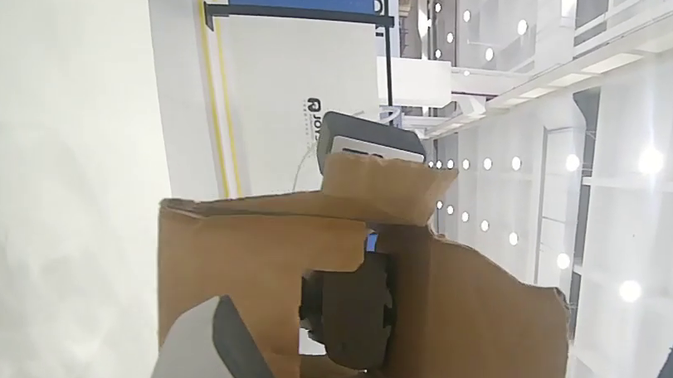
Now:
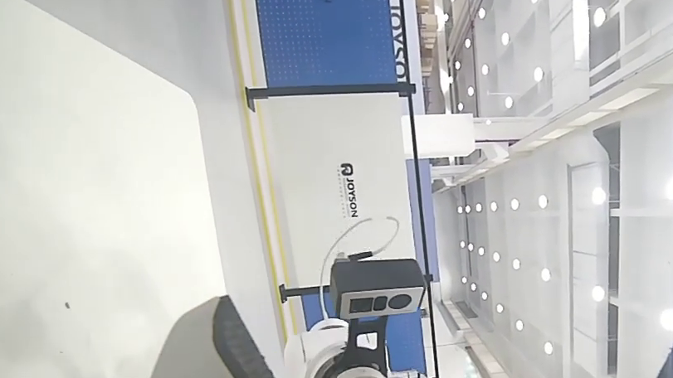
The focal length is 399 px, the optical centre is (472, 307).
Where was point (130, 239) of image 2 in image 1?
[65, 125]
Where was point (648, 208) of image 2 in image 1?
[619, 179]
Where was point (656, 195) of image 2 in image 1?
[629, 166]
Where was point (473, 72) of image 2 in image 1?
[454, 17]
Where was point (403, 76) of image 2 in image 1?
[381, 11]
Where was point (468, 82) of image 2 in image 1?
[448, 27]
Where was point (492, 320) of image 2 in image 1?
hidden
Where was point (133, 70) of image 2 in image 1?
out of view
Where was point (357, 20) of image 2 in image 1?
out of view
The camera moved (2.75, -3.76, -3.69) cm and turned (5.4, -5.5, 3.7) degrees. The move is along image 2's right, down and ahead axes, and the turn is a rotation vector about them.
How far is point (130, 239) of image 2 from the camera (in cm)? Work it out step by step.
Same point in image 1: (65, 125)
Lens distortion: too large to triangulate
Depth: about 43.2 cm
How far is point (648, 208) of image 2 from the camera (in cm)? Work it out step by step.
Same point in image 1: (619, 179)
Lens distortion: small
Corrected for the turn = (619, 179) rotated by (-5.4, 5.5, -3.7) degrees = (652, 205)
Shift in x = 652 - 648 = 4 px, too small to triangulate
Depth: about 521.6 cm
